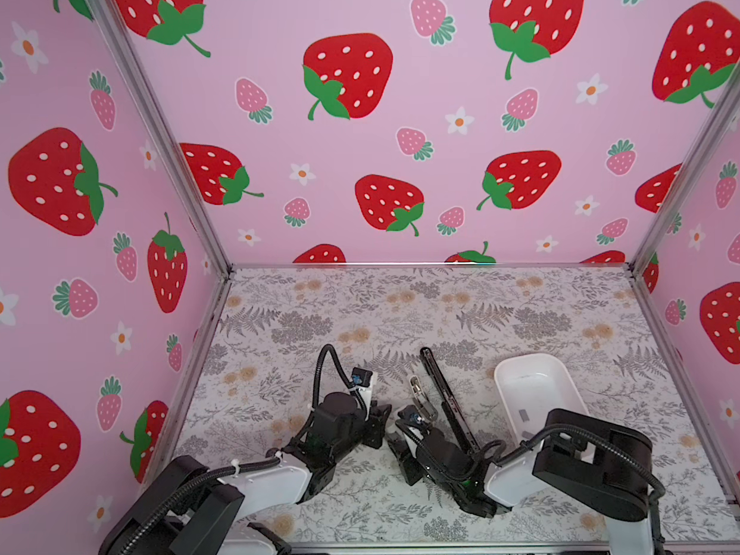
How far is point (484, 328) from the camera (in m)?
1.10
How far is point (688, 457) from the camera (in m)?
0.89
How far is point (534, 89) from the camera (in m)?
0.91
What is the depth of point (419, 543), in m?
0.80
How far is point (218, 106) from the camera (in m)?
0.92
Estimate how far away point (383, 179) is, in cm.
106.9
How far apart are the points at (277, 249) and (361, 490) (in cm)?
70.2
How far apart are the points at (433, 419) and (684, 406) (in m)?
0.57
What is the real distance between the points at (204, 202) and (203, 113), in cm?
23.6
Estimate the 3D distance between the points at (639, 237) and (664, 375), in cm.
40.5
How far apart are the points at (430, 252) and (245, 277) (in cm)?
52.4
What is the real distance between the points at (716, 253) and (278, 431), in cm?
101.5
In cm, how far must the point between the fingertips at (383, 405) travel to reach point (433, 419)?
12.0
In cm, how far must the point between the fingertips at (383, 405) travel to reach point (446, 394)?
14.7
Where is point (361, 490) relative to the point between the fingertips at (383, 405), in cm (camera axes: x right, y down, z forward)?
-4.1, 15.5, -5.0
